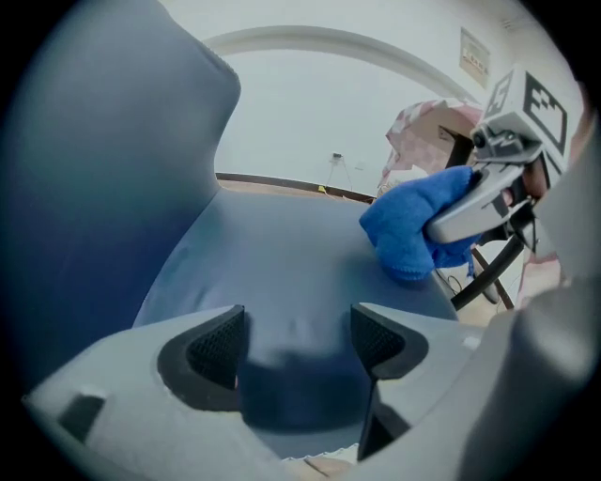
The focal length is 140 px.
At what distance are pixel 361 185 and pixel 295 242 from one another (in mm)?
1409

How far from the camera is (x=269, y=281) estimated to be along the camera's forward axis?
0.463ft

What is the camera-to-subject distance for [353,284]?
0.151 metres

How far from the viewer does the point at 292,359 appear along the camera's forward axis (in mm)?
89

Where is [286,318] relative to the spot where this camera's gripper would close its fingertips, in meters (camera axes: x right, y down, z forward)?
(-0.020, 0.019, 0.004)

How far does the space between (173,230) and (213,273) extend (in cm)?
8.6

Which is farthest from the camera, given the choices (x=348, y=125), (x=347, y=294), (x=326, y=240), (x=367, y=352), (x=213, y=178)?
(x=348, y=125)

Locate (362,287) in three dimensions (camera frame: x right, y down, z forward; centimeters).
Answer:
(6.9, 5.7, 14.9)

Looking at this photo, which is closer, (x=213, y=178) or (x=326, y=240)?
(x=326, y=240)

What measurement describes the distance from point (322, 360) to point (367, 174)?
150.9cm

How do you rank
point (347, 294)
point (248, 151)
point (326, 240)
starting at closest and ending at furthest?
point (347, 294) < point (326, 240) < point (248, 151)

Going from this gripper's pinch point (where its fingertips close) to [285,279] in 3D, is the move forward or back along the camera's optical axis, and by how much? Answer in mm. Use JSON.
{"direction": "forward", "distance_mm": 36}

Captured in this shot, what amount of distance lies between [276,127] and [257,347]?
1471mm

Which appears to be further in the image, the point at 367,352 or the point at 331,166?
the point at 331,166

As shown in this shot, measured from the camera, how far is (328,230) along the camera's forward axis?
0.226 metres

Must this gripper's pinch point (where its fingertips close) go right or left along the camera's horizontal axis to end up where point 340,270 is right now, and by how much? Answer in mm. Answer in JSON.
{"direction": "right", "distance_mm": 40}

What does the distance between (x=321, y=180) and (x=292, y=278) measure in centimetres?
138.5

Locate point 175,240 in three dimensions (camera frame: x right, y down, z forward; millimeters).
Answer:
(-164, 5, 149)

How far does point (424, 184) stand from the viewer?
0.094 m

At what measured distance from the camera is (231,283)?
130mm

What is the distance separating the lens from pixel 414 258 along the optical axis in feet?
0.352

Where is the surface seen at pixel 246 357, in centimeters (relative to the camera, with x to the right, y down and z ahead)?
(-4.1, 9.2, 8.4)

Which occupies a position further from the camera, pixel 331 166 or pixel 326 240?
pixel 331 166

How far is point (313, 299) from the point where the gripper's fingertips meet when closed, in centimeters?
2.4

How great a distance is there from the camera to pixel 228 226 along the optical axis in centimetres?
19.3

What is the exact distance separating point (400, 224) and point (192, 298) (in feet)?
0.663

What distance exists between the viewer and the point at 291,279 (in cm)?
14.7
